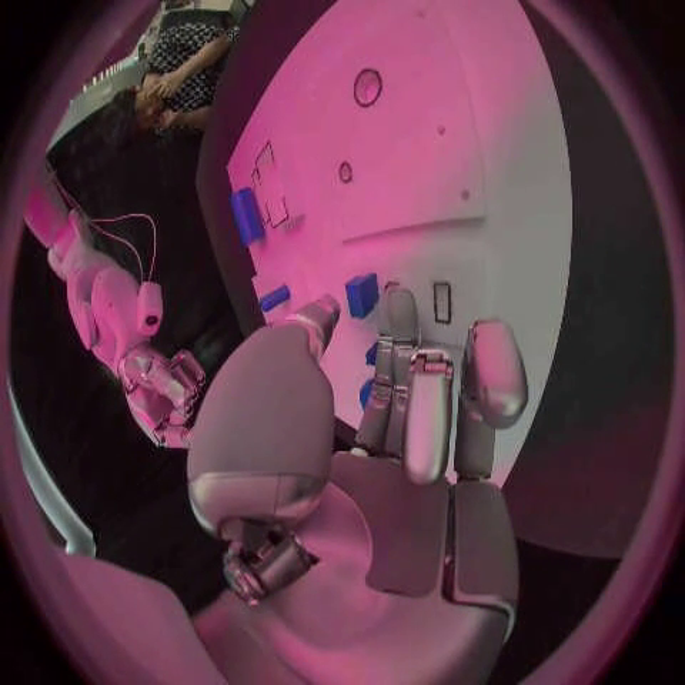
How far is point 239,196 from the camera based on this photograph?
0.649 ft

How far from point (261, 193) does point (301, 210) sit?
0.221 ft

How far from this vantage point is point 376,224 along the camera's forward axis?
0.404ft

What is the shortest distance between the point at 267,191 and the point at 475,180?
0.192 metres

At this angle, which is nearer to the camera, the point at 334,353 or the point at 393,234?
the point at 393,234

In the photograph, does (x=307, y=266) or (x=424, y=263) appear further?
(x=307, y=266)

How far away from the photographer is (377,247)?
135 millimetres

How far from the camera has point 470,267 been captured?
9.7 centimetres

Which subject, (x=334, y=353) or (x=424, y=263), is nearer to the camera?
(x=424, y=263)

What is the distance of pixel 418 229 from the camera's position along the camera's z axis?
0.109 m

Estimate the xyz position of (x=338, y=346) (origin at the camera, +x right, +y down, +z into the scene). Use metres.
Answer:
(-0.008, 0.003, 0.223)

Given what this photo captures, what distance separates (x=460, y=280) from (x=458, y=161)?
5.5 centimetres

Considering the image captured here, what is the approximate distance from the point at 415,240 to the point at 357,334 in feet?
0.323

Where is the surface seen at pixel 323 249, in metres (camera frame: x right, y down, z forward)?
(-0.022, -0.072, 0.175)

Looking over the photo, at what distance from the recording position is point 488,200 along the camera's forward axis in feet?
0.245

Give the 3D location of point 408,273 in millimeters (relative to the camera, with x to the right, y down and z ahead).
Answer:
(43, -38, 125)

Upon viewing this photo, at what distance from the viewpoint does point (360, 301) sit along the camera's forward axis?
0.441ft

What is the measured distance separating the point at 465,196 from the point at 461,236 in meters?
0.019

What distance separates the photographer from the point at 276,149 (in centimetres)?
13.8

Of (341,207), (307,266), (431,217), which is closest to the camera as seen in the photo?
(431,217)

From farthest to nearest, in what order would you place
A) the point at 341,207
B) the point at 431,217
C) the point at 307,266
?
the point at 307,266, the point at 341,207, the point at 431,217

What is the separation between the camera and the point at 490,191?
7.2cm

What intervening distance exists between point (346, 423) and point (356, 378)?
10.4cm
